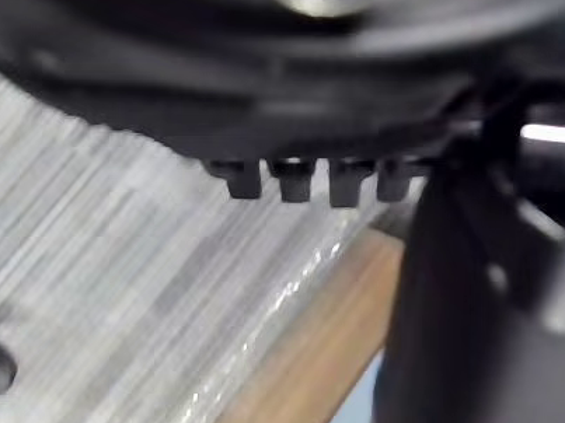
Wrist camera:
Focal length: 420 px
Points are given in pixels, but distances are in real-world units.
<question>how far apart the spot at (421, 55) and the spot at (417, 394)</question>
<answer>1.7 inches.</answer>
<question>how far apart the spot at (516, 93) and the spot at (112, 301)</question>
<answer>25.3 inches.</answer>
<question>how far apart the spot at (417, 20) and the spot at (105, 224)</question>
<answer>23.6 inches.</answer>
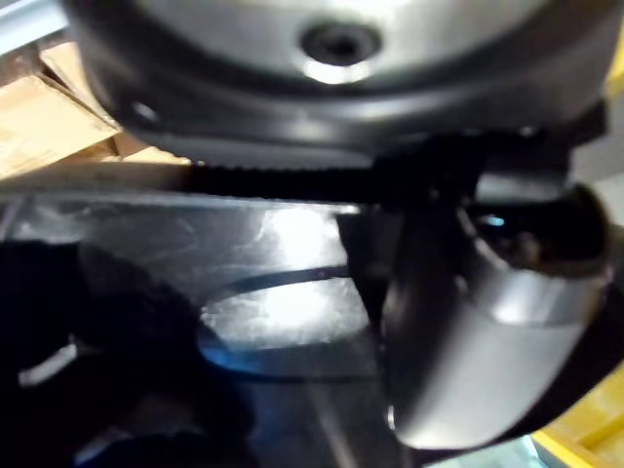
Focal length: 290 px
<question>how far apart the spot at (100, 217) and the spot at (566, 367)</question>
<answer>7.2 inches.</answer>
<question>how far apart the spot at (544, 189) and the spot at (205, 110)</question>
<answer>2.1 inches.</answer>
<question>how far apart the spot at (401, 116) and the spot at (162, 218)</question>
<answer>3.1 inches.</answer>
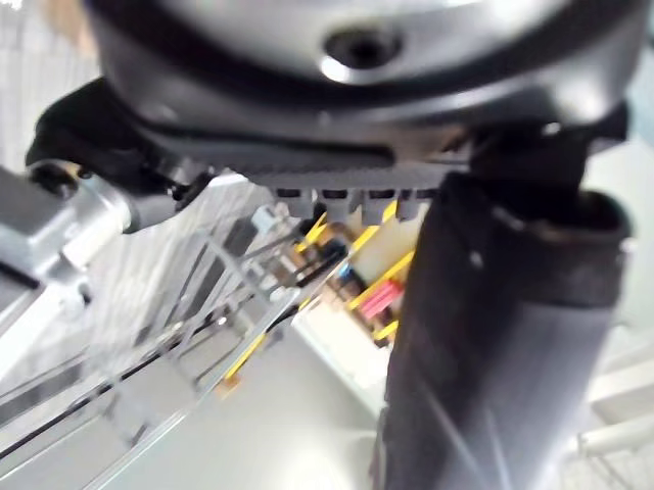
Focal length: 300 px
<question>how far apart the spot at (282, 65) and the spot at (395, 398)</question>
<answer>2.5 inches.</answer>
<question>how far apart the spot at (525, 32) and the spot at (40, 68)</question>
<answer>41.7 inches.</answer>
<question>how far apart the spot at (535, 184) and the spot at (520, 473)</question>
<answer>1.9 inches.</answer>
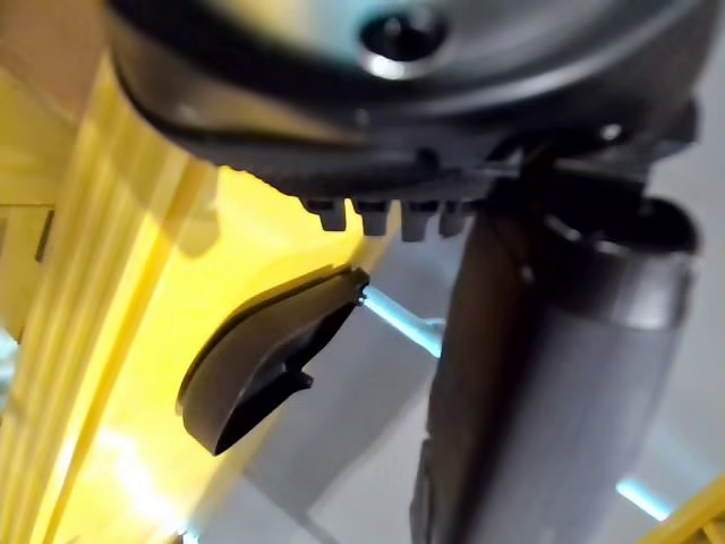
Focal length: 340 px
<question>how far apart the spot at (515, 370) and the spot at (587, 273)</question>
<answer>0.7 inches.</answer>
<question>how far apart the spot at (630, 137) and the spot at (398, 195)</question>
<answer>1.4 inches.</answer>
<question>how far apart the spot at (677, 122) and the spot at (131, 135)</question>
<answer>5.4 inches.</answer>
